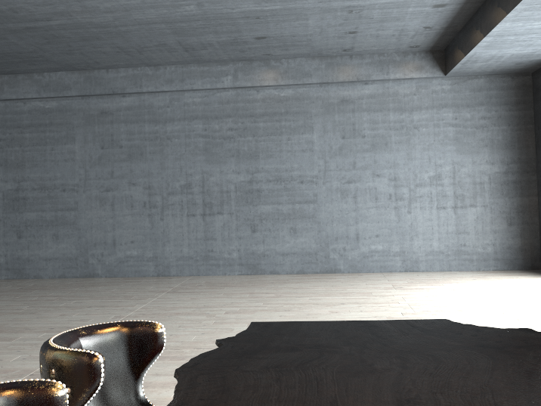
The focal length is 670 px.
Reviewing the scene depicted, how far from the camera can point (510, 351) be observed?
8.00 ft

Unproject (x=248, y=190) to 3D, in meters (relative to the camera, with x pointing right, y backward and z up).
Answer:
(-0.46, -13.65, 0.25)

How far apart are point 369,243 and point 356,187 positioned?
1143 millimetres

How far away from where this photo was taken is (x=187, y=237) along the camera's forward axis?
45.1ft

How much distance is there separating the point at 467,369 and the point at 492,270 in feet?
38.4

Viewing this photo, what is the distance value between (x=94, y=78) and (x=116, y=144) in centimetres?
144

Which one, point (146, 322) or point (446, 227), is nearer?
point (146, 322)

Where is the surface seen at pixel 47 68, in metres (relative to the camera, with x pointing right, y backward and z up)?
(-4.54, -13.38, 2.74)

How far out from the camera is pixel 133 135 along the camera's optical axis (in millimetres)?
13817

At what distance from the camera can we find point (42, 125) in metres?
14.0

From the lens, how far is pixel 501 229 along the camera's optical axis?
43.6 feet

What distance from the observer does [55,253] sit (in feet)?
45.8

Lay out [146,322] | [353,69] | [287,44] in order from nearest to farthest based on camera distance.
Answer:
[146,322] < [287,44] < [353,69]

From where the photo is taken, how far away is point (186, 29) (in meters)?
10.8

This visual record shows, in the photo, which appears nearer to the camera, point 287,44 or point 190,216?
point 287,44

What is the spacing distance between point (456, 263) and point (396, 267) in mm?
1161

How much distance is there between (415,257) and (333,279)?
1.93 meters

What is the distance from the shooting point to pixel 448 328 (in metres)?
2.89

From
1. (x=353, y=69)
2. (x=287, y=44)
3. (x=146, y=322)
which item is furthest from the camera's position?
(x=353, y=69)

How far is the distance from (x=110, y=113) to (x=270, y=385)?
12495 millimetres

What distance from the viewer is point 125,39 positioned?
11.3 metres

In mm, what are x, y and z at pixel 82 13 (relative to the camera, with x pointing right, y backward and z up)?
(-2762, -9645, 2791)
